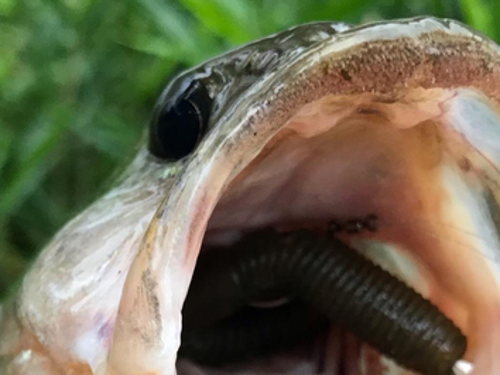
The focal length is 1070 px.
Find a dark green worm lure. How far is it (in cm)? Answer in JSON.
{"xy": [318, 292], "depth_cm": 16.2}
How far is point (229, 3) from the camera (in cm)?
22.4
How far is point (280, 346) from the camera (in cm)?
17.6
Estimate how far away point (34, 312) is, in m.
0.149
